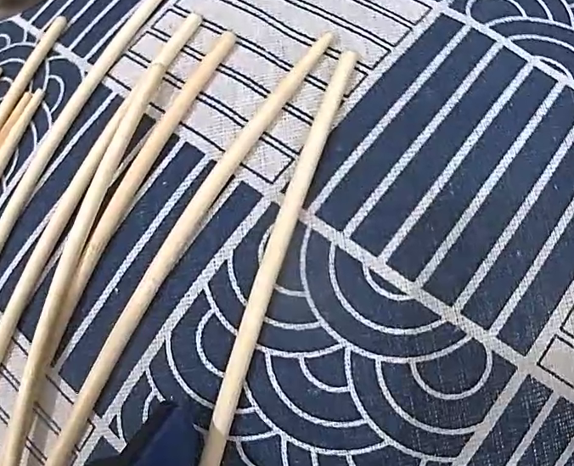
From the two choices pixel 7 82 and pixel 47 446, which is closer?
pixel 47 446

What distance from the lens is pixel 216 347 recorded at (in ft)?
0.406

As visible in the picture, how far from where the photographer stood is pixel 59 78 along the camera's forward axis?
15.9 centimetres

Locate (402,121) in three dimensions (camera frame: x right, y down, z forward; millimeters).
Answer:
(29, -29, 132)

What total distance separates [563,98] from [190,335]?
11.7 cm

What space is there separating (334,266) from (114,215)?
0.062m

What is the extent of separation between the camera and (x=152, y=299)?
13.0cm

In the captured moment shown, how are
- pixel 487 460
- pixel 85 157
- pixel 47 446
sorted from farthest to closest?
1. pixel 85 157
2. pixel 47 446
3. pixel 487 460

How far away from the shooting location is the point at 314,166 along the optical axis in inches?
5.19

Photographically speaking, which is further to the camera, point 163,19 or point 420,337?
point 163,19

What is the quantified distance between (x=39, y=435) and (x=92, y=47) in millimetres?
121

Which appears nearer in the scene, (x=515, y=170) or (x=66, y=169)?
(x=515, y=170)

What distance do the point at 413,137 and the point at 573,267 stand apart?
0.053 m

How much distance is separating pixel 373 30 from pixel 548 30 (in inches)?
2.07

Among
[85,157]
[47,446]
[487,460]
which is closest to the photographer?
[487,460]

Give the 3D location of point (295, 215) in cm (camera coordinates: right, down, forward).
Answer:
(0.2, -0.4, 12.7)

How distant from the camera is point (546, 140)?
12.3 cm

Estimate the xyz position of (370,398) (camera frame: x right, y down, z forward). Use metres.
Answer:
(0.018, 0.038, 0.114)

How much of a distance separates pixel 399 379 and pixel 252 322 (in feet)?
0.121

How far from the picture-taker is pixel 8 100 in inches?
6.21

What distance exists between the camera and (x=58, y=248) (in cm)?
14.1

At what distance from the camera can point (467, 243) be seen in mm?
120

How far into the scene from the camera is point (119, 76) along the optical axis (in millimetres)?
154
